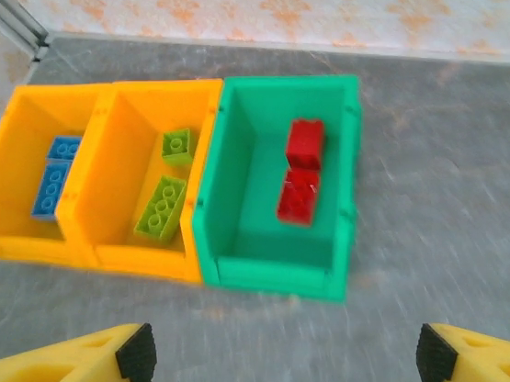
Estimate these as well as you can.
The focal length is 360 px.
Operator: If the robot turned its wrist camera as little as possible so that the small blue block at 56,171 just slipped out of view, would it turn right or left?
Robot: Right
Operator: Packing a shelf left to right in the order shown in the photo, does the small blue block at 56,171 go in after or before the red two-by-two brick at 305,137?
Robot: Before
